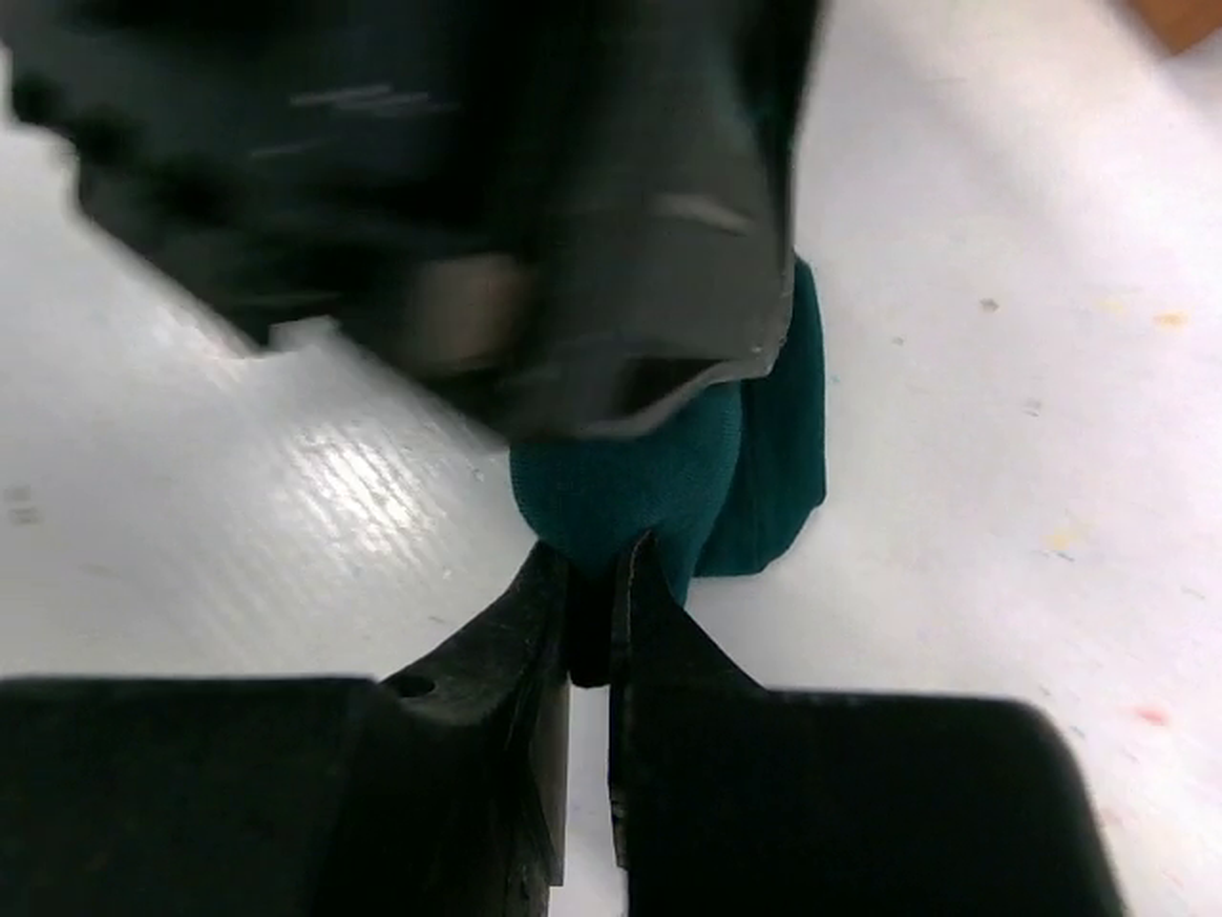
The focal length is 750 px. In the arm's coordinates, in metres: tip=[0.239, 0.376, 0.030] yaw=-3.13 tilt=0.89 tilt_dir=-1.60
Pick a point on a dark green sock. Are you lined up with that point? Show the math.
Dark green sock: at (587, 505)
Where the gripper would land if lowered vertically: (599, 538)
Error right in the image ≈ -0.002 m
Error up in the image ≈ 0.009 m
Image right, in the arm's axes = (cos(yaw), sin(yaw)) = (cos(-3.13), sin(-3.13)) = (-1.000, -0.012)
Image up, in the arm's axes = (-sin(yaw), cos(yaw)) = (0.012, -1.000)
Move = error right × image right + error up × image up = -0.002 × (-1.000, -0.012) + 0.009 × (0.012, -1.000) = (0.002, -0.009) m
Goal = tip + move = (0.239, 0.376) + (0.002, -0.009) = (0.241, 0.367) m
Length of the move = √(0.002² + (-0.009)²) = 0.009 m
Lined up (within 0.02 m)? 0.009 < 0.02, so yes
